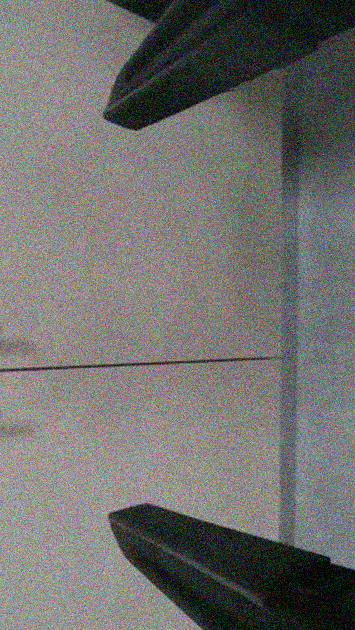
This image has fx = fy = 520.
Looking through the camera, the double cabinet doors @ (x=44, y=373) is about 49cm away.
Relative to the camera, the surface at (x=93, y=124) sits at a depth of 54cm.
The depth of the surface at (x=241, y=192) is 69cm.
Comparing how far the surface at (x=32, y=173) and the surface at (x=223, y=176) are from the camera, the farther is the surface at (x=223, y=176).
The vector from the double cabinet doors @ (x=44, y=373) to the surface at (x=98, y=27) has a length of 36cm.
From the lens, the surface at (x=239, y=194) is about 69cm away.
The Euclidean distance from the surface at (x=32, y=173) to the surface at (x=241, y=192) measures 30cm.
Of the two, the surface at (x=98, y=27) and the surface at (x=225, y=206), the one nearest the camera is the surface at (x=98, y=27).
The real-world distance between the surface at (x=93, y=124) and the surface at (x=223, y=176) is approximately 20cm.
